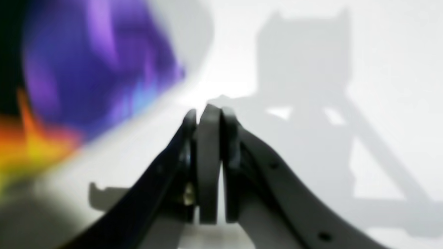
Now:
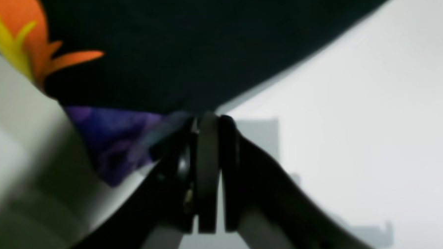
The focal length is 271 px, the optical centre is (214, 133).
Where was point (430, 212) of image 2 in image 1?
out of view
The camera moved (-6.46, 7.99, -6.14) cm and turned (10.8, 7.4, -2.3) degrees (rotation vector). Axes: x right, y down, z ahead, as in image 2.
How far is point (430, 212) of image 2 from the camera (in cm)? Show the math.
Match in image 1: out of view, so can't triangulate
Depth by eye: about 18.2 cm
